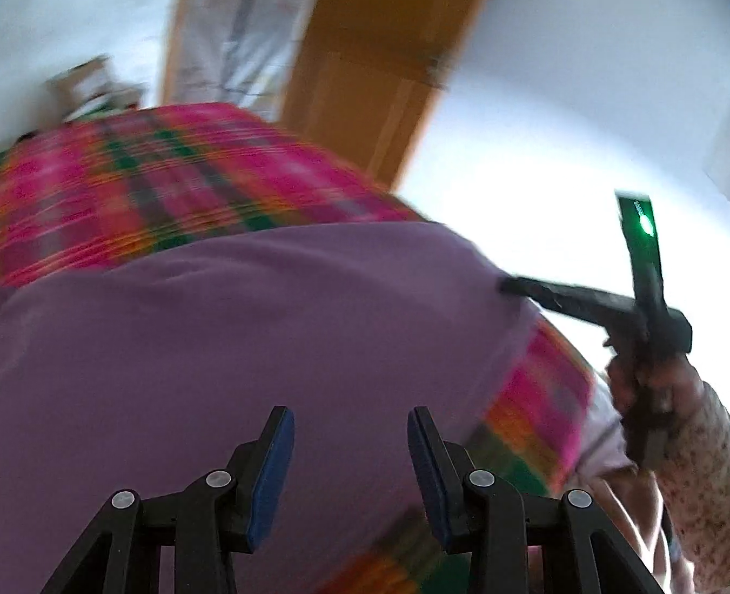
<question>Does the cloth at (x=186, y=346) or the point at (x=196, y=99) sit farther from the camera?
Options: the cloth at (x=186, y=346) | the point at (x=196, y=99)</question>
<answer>the point at (x=196, y=99)</answer>
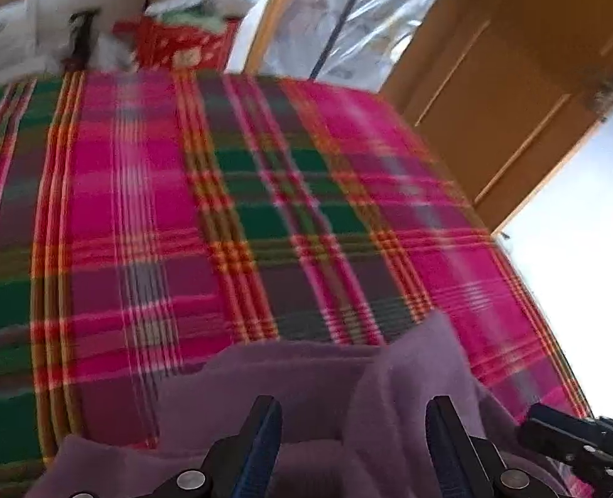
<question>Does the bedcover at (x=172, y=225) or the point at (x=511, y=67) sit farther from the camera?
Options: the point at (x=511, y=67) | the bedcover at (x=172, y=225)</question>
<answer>the point at (x=511, y=67)</answer>
